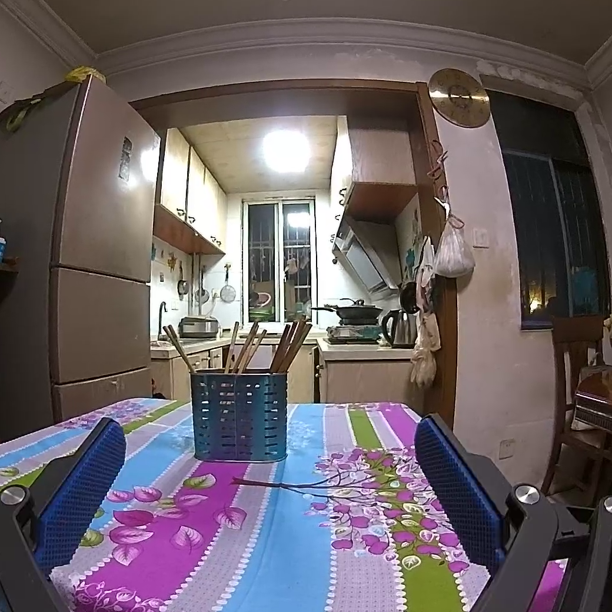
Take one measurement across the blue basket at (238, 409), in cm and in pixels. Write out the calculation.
Actual span ~ 14.4 cm
Opposite edges: (193, 415), (286, 415)
Span in pixels = 286 - 193 = 93 px
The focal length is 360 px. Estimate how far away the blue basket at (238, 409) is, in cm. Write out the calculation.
Distance = focal length * actual span / span in pixels = 360 * 14.4 / 93 = 55.7 cm
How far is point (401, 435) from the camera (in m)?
0.616
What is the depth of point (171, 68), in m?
1.649
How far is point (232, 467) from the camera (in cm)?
50.2
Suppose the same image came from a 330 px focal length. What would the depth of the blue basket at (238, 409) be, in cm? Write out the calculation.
Distance = focal length * actual span / span in pixels = 330 * 14.4 / 93 = 51.1 cm
